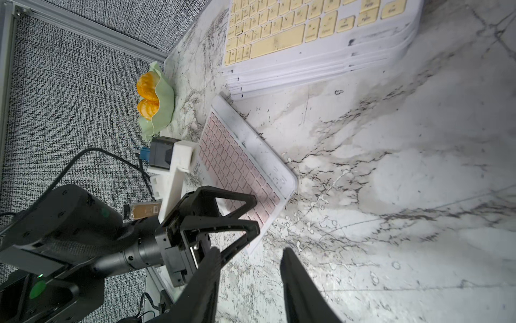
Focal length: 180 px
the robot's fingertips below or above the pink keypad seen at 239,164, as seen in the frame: Below
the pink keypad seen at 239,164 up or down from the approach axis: Down
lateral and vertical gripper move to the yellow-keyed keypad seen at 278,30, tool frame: Right: 3.0 centimetres, then up: 11.7 centimetres
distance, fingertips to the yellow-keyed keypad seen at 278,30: 22.2 centimetres
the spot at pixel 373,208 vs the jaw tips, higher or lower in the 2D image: Higher
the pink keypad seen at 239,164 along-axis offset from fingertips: 21.1 centimetres
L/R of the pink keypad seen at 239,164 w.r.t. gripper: Left
